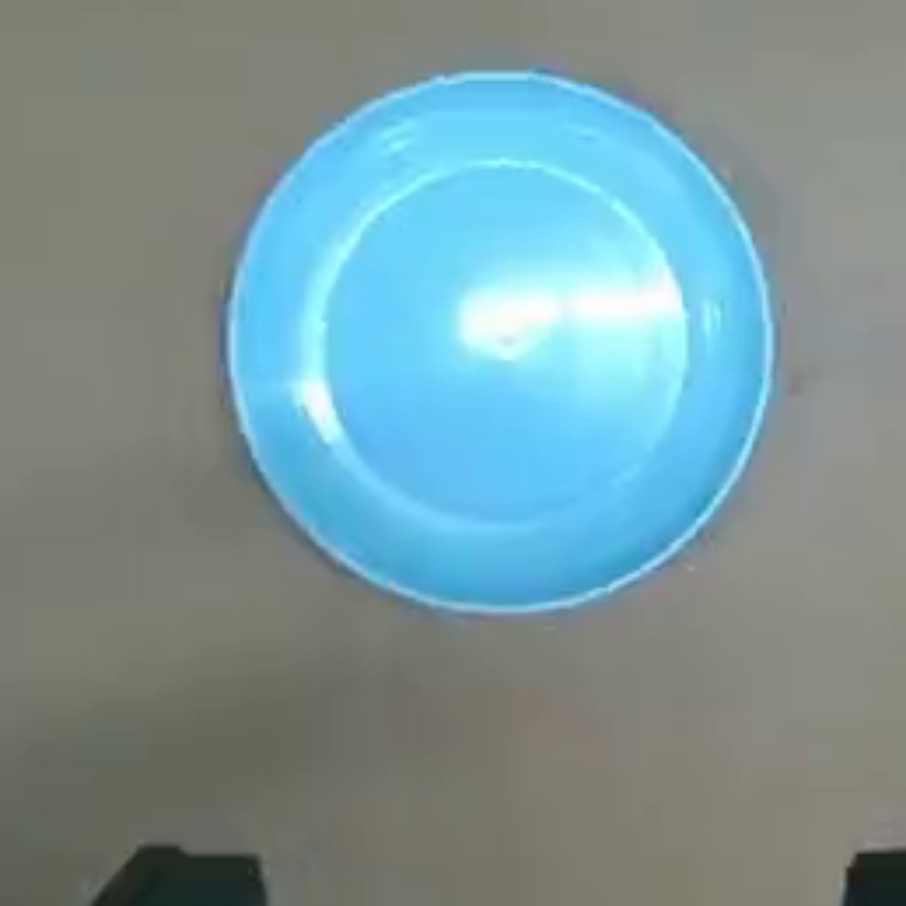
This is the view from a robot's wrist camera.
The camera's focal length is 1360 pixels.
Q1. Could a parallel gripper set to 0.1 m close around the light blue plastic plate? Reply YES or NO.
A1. NO

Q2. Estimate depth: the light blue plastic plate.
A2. 0.512 m

